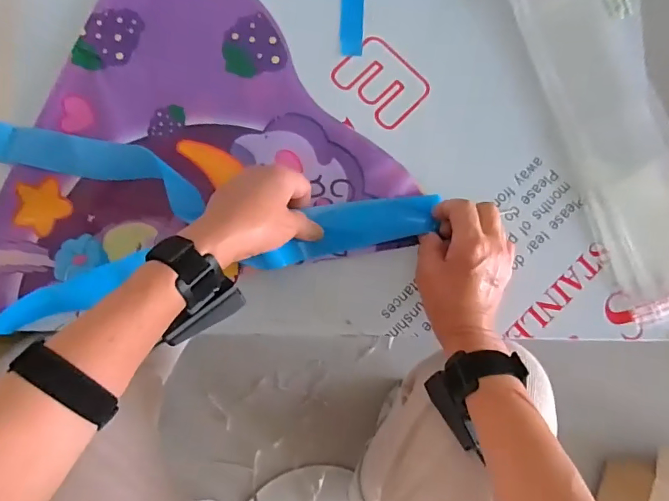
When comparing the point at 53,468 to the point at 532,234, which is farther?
the point at 532,234

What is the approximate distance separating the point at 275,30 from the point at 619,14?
1.184 ft

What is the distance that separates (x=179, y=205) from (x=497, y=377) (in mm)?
320

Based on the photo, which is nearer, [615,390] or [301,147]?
[301,147]

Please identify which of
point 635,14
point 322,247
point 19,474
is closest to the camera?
point 19,474

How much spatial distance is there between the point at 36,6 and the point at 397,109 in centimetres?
41.9

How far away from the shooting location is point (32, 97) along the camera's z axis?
516 millimetres

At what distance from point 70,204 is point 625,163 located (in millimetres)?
562

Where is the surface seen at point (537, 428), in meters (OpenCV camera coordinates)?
(0.140, 0.124, 0.320)

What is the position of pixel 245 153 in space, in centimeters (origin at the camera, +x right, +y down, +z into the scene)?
(-9.3, -9.9, 48.6)

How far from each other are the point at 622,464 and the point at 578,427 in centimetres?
46.3

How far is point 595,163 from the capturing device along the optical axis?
47.9cm

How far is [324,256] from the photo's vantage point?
1.498ft

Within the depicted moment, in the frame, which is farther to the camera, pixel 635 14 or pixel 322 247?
pixel 635 14

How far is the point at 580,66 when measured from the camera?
496 mm

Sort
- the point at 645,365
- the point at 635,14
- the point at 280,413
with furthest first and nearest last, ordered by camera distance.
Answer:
the point at 645,365 → the point at 280,413 → the point at 635,14

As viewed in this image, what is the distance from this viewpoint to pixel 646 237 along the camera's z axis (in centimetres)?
46.2

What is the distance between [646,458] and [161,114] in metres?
0.912

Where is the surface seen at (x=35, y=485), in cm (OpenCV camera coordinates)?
(-16.7, 13.2, 24.8)

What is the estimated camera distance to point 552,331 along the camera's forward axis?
0.453 meters

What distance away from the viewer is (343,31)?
0.514 metres

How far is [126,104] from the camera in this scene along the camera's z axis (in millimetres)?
494

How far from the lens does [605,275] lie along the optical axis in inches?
18.18
